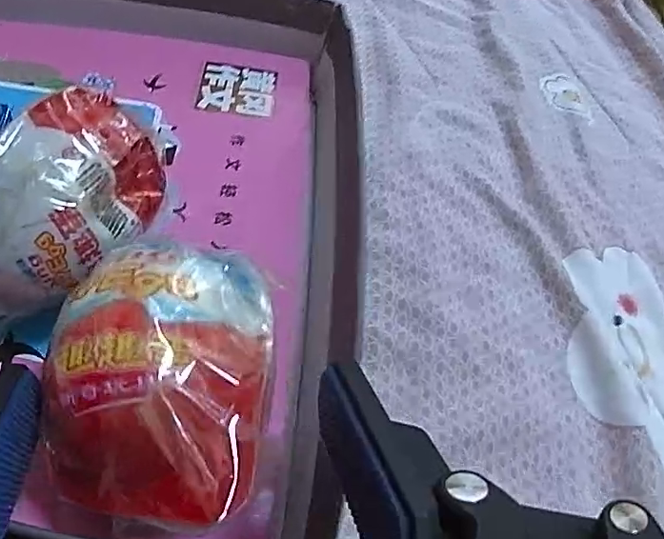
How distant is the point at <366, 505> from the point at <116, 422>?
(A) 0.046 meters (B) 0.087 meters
A
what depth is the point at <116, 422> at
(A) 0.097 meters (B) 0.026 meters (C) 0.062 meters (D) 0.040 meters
A
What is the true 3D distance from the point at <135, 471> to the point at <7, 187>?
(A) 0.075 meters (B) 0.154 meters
A
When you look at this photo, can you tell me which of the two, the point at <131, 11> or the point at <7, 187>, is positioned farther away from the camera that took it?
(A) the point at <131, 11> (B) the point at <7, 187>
A
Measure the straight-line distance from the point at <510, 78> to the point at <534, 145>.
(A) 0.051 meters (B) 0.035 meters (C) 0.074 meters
A
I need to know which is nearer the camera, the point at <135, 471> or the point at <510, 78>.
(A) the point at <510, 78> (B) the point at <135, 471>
B
